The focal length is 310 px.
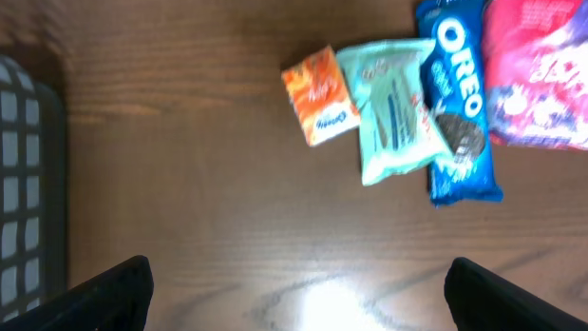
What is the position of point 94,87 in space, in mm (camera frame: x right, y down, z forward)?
(-210, -83, 324)

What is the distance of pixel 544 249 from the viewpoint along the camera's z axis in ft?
0.96

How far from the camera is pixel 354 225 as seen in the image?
306mm

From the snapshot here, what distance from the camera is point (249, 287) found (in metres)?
0.31

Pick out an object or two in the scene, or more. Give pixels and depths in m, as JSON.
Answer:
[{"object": "small orange box", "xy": [321, 107], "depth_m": 0.277}, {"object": "pink-purple package", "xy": [547, 70], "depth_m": 0.232}, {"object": "mint-green packet", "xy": [394, 113], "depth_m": 0.266}, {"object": "blue Oreo pack", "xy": [458, 98], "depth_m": 0.262}]

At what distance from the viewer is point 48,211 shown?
295mm

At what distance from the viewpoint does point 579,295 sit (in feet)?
0.95

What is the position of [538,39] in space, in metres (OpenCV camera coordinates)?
(0.189, -0.097, 0.234)

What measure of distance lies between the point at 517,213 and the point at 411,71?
17.6cm

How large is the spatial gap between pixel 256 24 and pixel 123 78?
15.0cm

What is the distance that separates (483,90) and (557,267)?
191 millimetres

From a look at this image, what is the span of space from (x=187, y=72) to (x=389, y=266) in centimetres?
28.3

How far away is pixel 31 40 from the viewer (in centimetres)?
32.9

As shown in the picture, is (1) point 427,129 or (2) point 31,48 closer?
(1) point 427,129

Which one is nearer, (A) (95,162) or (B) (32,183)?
(B) (32,183)

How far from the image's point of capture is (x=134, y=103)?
0.32 metres

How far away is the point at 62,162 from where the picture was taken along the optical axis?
0.32 metres
